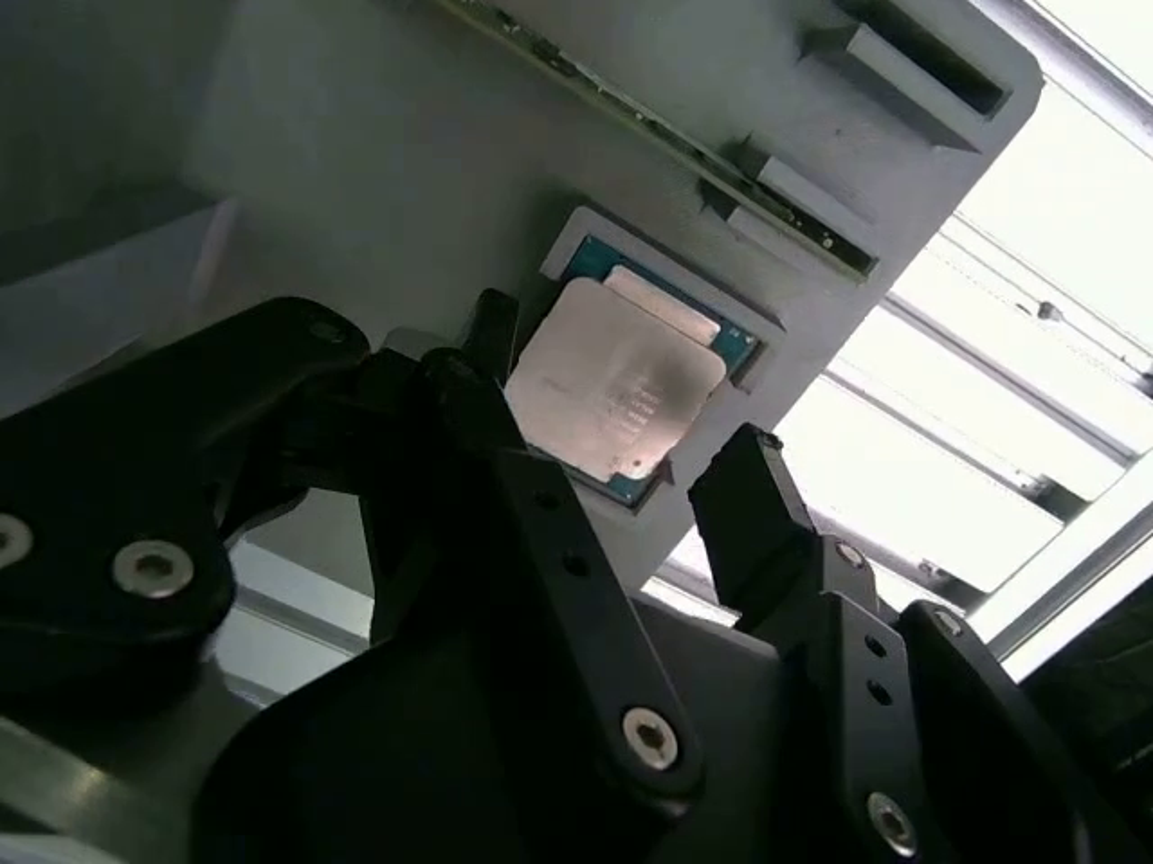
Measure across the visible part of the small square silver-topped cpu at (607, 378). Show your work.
Real size ~ 4.3 cm
Endpoints: (536, 331), (686, 431)
Size in pixels = sqrt((686 - 536)**2 + (431 - 331)**2) = 180 px
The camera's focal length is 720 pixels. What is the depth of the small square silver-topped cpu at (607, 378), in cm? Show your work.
Depth = focal length * real size / size in pixels = 720 * 4.3 / 180 = 17.2 cm
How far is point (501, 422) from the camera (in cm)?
10.2
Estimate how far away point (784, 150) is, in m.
0.15
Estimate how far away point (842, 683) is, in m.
0.08
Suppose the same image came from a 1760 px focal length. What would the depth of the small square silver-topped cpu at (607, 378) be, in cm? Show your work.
Depth = focal length * real size / size in pixels = 1760 * 4.3 / 180 = 42.0 cm
